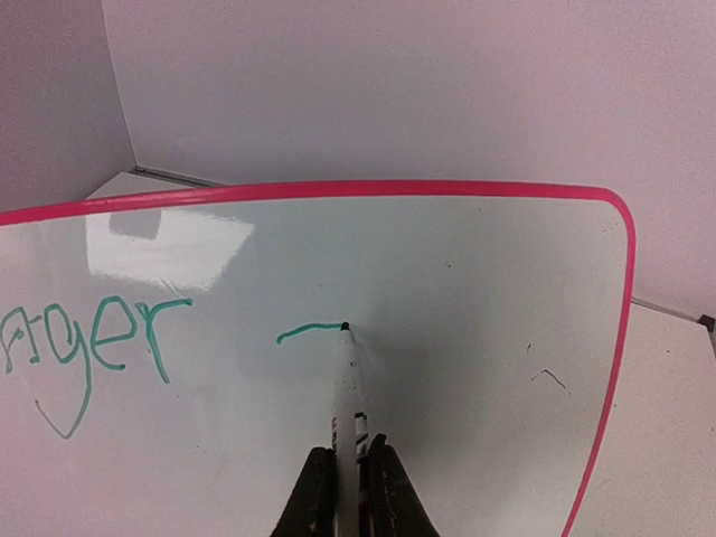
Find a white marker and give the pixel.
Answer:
(349, 392)

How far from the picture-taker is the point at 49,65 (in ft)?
1.495

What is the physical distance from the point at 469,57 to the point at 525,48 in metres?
0.065

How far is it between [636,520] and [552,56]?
0.482 meters

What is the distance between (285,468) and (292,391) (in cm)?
3.7

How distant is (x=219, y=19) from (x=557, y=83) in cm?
45.3

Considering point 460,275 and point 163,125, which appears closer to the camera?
point 460,275

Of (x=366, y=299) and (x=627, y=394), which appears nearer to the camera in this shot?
(x=366, y=299)

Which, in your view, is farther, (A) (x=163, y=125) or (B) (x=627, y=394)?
(A) (x=163, y=125)

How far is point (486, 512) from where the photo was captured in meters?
0.161

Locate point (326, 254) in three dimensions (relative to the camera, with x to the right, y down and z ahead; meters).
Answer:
(-0.008, -0.005, 0.134)

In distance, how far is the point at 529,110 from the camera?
0.386 meters

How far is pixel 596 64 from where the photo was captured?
0.315 meters

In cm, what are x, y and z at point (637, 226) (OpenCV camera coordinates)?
(37.7, -5.6, 40.9)

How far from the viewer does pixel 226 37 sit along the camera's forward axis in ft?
1.536

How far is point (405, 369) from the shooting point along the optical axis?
0.144m

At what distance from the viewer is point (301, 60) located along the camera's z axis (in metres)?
0.457

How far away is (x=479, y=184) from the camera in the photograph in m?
0.138
